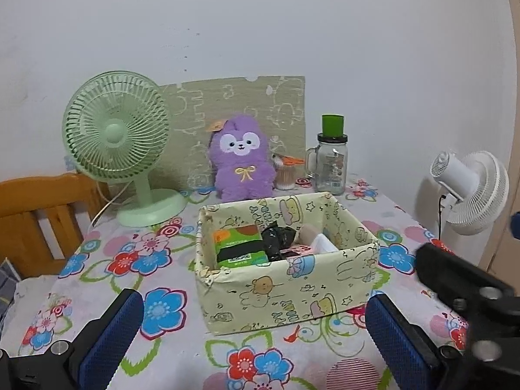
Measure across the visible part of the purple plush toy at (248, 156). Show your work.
Physical size ≈ 13.3 cm
Opposite edges: (213, 164), (269, 152)
Size in the image = √((269 - 213)² + (164 - 152)²) = 57 px
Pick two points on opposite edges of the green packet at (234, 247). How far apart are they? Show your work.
Physical size ≈ 5.5 cm
Opposite edges: (214, 250), (263, 243)
Size in the image = √((263 - 214)² + (250 - 243)²) = 49 px
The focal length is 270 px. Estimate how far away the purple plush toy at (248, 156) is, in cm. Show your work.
Depth = focal length · physical size / size in the image = 270 · 13.3 / 57 = 63.0 cm
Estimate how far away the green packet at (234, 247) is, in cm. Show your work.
Depth = focal length · physical size / size in the image = 270 · 5.5 / 49 = 30.3 cm
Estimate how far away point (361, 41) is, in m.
0.59
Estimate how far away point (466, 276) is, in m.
0.07
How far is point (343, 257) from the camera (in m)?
0.26
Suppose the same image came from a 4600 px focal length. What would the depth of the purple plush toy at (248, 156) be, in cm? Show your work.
Depth = focal length · physical size / size in the image = 4600 · 13.3 / 57 = 1073.3 cm
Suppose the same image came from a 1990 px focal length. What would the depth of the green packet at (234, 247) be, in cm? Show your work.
Depth = focal length · physical size / size in the image = 1990 · 5.5 / 49 = 223.4 cm
